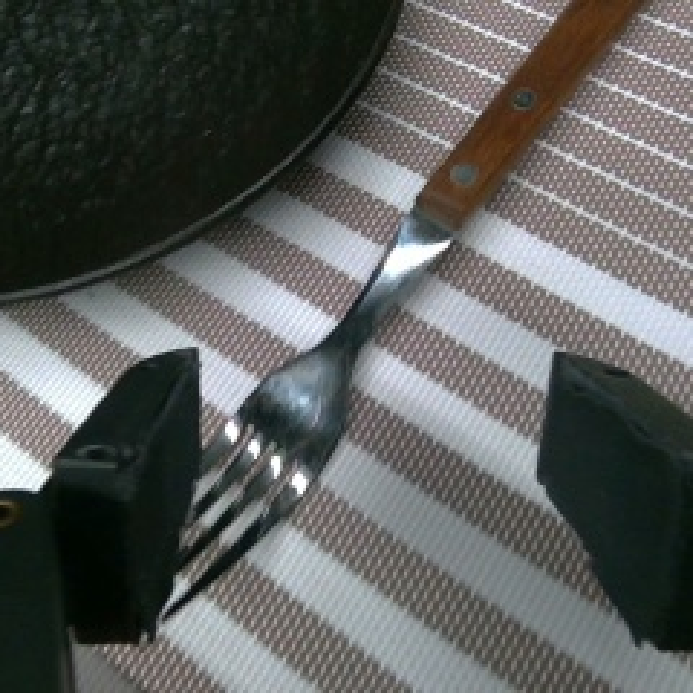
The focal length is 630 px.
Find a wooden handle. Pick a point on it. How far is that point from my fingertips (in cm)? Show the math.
Where the fingertips would meet: at (359, 394), depth ≈ 11.2 cm
Wooden handle: at (529, 99), depth ≈ 15.9 cm
Forward = object depth - fingertip depth = 15.9 - 11.2 = 4.7 cm
Right of the fingertips ≈ 4.7 cm
Down from the fingertips ≈ -7.2 cm
Straight-line distance = √(forward² + right² + down²) = √(4.7² + 4.7² + (-7.2)²) = 9.8 cm
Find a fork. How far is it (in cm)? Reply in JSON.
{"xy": [267, 454], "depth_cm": 14.4}
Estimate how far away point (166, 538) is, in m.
0.081
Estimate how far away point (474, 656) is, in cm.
12.6
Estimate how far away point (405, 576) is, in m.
0.133
